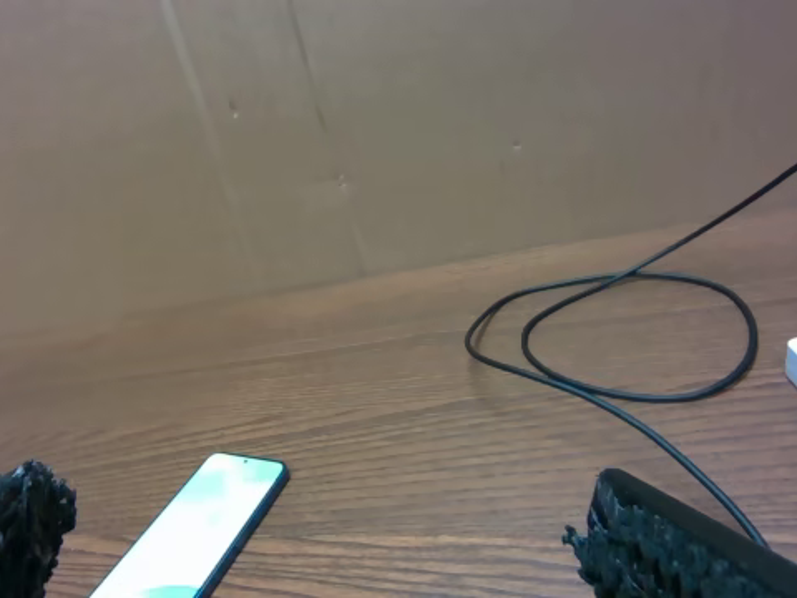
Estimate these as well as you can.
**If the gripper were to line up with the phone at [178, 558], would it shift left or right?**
left

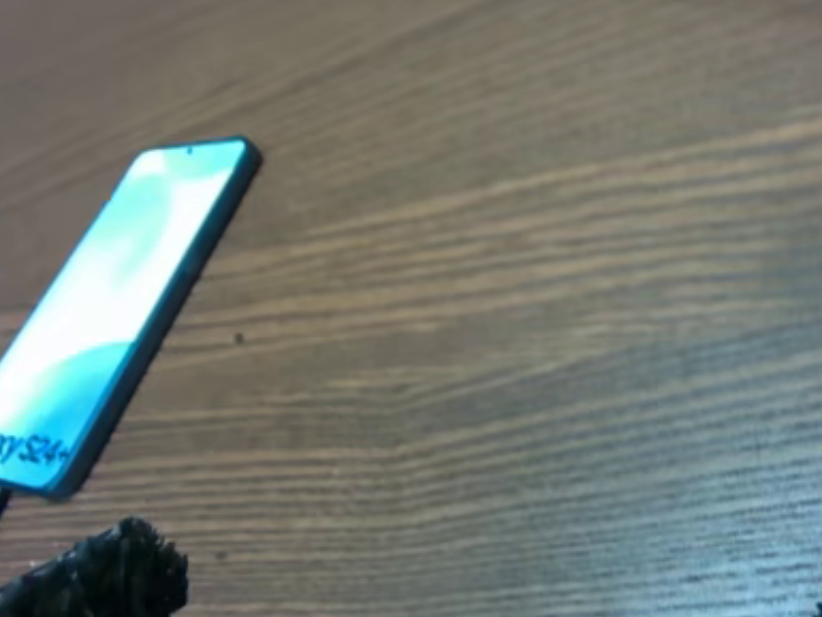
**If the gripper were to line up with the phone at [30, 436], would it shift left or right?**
left

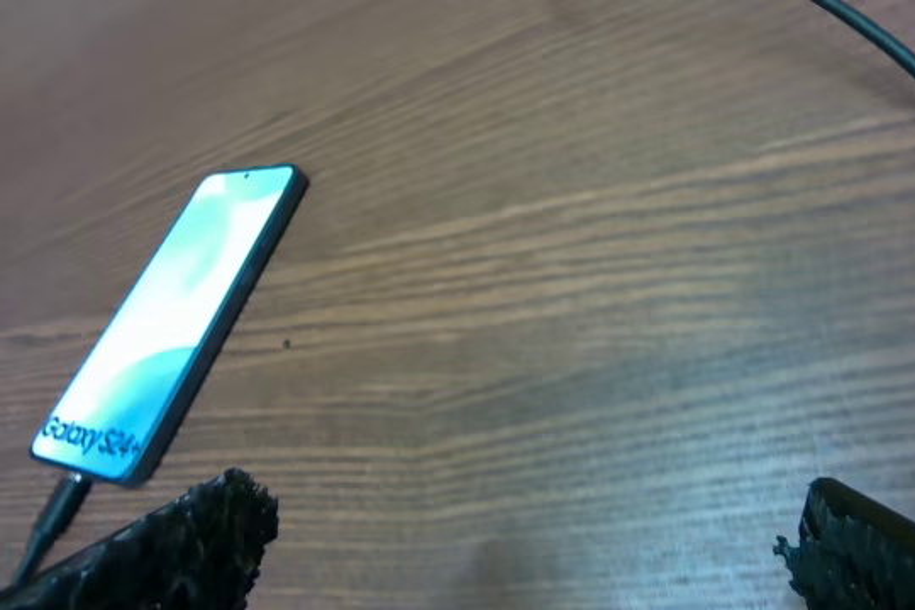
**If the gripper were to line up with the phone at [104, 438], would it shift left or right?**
left

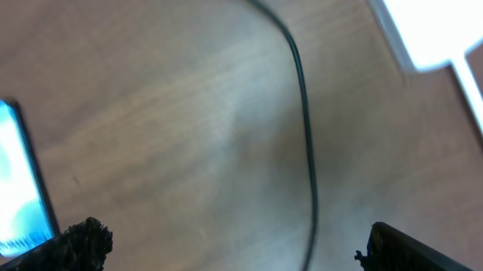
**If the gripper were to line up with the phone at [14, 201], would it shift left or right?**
left

